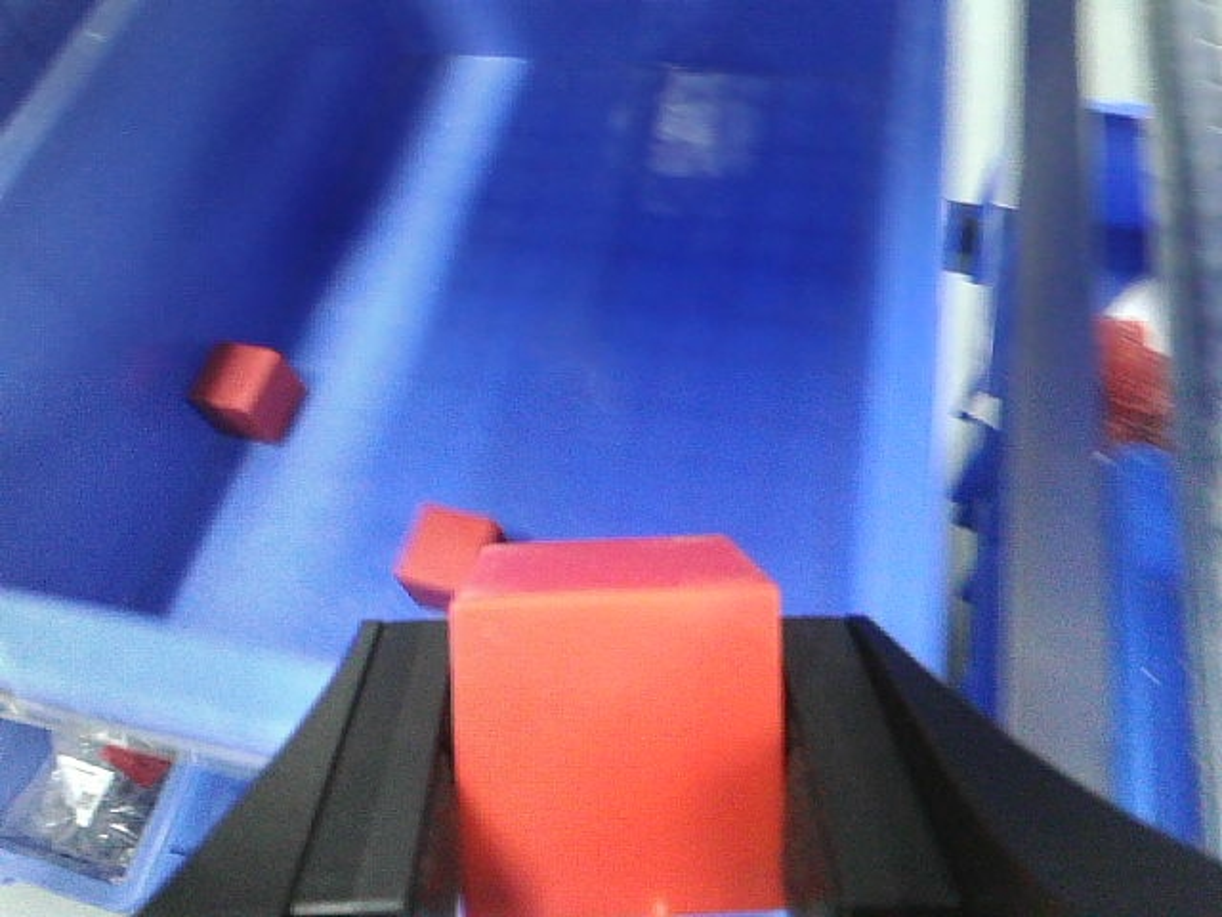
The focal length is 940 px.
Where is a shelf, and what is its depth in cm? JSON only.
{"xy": [1054, 383], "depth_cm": 41.9}
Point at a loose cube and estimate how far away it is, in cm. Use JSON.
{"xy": [245, 392], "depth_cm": 44.7}
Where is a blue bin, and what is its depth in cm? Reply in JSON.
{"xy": [115, 660], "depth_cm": 24.4}
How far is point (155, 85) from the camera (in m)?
0.406
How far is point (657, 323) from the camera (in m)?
0.475
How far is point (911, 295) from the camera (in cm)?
29.8
